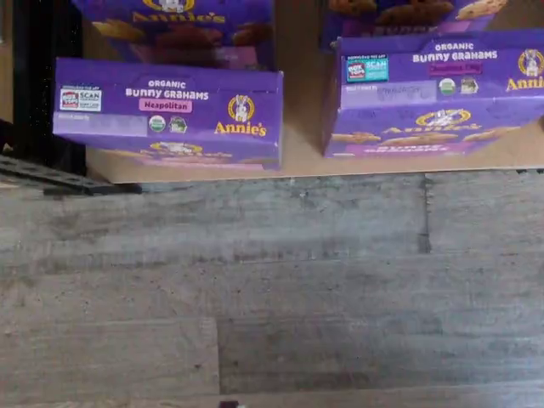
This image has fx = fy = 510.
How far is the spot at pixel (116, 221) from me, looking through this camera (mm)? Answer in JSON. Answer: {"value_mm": 582}
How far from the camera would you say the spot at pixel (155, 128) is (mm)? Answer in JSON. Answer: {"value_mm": 309}
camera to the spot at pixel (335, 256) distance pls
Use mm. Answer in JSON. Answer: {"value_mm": 571}
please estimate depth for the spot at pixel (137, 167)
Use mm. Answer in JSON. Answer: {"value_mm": 510}
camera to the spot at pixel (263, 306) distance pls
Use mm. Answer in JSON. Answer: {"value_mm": 570}
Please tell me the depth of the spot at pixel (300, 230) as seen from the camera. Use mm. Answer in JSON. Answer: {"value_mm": 574}
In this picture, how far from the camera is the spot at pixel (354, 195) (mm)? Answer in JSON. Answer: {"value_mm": 575}
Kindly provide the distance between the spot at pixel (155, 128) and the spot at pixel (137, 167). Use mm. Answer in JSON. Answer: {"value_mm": 211}
